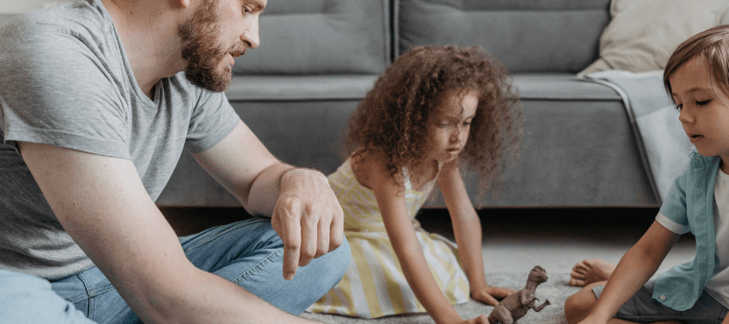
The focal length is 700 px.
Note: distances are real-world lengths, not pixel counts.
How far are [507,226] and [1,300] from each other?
59.4 inches

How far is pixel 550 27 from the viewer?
7.21 feet

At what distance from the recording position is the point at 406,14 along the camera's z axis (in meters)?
2.26

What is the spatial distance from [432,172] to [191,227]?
0.83m

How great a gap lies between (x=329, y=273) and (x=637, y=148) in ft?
3.08

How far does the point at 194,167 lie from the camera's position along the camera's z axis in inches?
66.4

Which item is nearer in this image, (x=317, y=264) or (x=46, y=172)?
(x=46, y=172)

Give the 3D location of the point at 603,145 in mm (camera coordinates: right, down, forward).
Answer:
(553, -38, 1622)

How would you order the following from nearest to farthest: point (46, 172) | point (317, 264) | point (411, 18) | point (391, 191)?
1. point (46, 172)
2. point (317, 264)
3. point (391, 191)
4. point (411, 18)

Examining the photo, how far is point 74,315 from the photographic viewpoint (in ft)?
2.19

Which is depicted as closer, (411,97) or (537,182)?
(411,97)

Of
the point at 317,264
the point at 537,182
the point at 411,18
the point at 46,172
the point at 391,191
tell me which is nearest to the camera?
the point at 46,172

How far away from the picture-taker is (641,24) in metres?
2.03

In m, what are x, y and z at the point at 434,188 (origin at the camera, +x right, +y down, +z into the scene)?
(0.16, 0.06, 1.59)

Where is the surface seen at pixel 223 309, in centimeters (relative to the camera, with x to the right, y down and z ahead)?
(-13, 14, 69)

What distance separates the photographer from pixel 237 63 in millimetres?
2165

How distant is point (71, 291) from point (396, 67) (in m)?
0.76

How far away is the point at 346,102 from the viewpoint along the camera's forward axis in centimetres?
167

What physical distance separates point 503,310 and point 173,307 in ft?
1.83

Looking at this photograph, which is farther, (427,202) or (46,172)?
(427,202)

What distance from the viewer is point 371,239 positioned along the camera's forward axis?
141 cm

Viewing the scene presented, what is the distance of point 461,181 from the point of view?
1.45m

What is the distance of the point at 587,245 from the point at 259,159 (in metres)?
1.02
